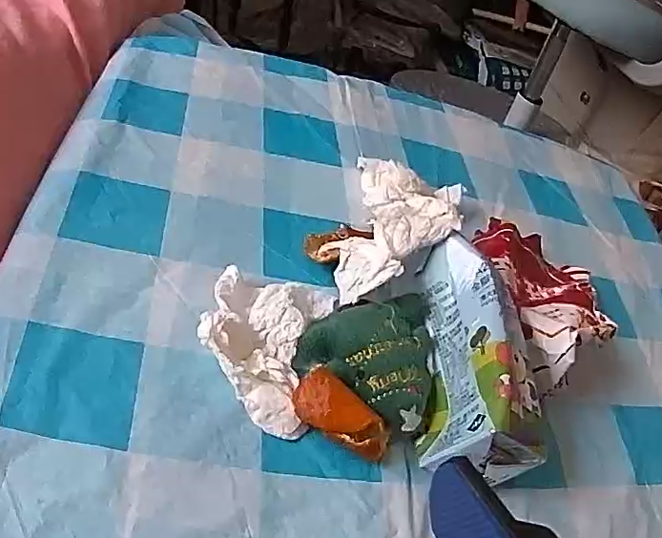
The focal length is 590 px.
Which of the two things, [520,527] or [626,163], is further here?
[626,163]

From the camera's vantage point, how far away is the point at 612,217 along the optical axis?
486 millimetres

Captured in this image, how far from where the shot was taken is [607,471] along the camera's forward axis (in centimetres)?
29.2

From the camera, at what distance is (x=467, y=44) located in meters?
1.489

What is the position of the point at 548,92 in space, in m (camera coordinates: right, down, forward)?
(0.535, -0.414, 1.295)

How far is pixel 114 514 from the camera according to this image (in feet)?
0.647

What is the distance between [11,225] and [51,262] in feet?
0.130

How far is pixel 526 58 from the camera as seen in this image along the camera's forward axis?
1429mm

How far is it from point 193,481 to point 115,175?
19.2 cm

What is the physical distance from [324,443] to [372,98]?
0.322 m

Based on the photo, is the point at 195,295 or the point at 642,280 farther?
the point at 642,280

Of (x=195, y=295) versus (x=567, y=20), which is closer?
(x=195, y=295)

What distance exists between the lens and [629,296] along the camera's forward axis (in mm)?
414

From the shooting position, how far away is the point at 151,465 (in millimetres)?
217

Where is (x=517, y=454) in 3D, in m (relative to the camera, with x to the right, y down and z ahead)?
(0.083, 0.076, 0.235)

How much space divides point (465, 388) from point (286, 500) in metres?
0.092

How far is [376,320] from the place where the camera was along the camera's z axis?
276 millimetres
